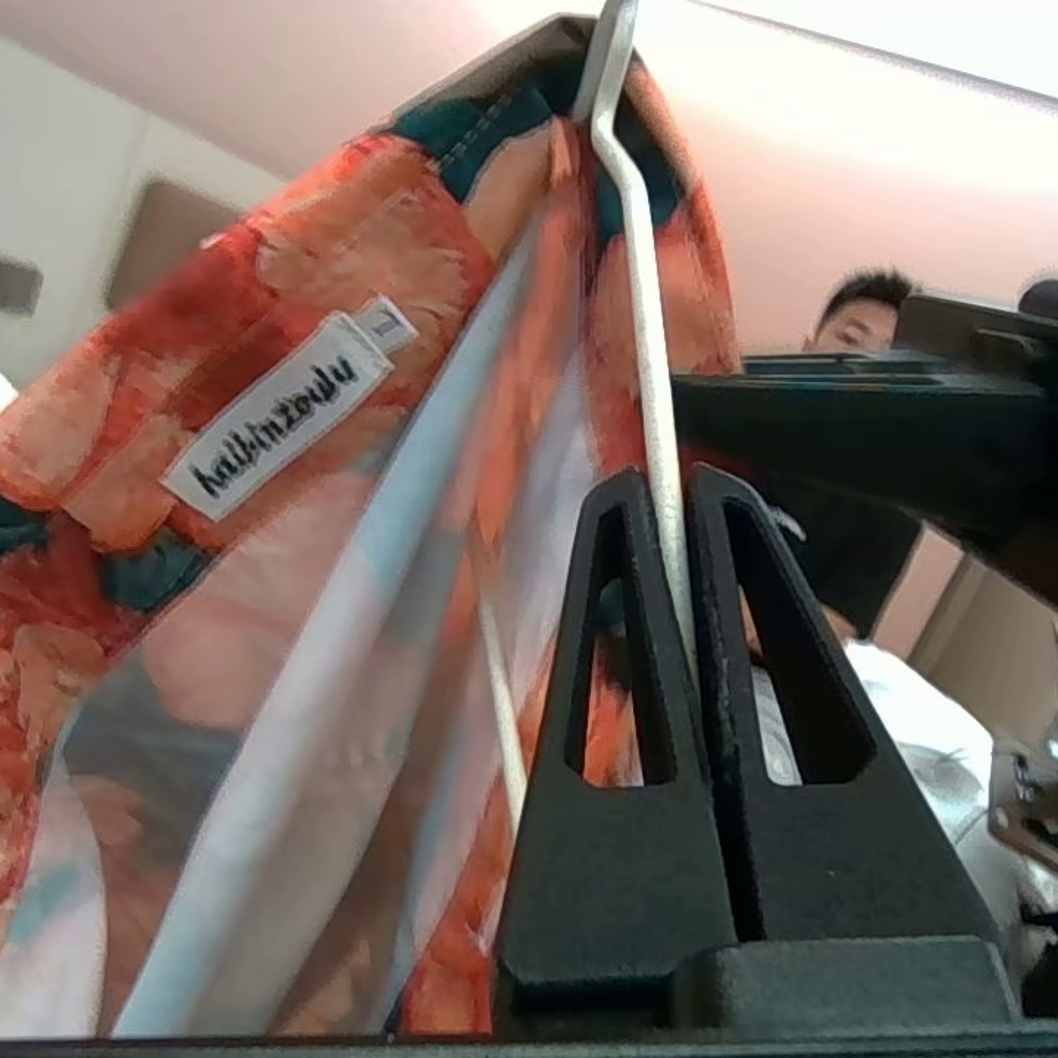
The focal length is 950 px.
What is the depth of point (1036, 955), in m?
1.236
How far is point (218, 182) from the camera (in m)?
1.989
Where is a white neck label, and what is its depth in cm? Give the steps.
Position in the image: (294, 406)
Endpoints: (185, 501), (371, 337)
Size in pixels = sqrt((371 - 185)^2 + (501 - 337)^2) = 248 px
Real size ≈ 4.5 cm
Distance from the camera = focal length * real size / size in pixels = 950 * 4.5 / 248 = 17.2 cm
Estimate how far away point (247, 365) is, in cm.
16.6
